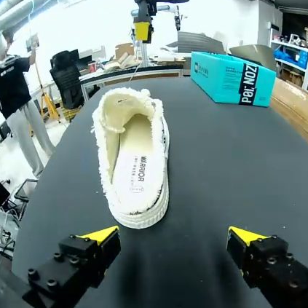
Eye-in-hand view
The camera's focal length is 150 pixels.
From the lens, the spot at pixel (175,260) is about 13.5 cm away.
The spot at pixel (226,203) and the insole at (137,167) sit about 13.3 cm from each other.
The camera is separated from the insole at (137,167) by 21.0 cm.
The distance from the camera to the spot at pixel (238,98) is 41.9 cm.
Between the spot at pixel (113,151) and the spot at pixel (76,90), the nearer to the camera turns out to be the spot at pixel (113,151).
Seen from the camera, the spot at pixel (114,81) lies at a depth of 135.2 cm.
Looking at the spot at pixel (225,64) and the spot at pixel (226,203), the one further back is the spot at pixel (225,64).
Between the spot at pixel (225,64) and the spot at pixel (113,151), the distance is 38.5 cm.
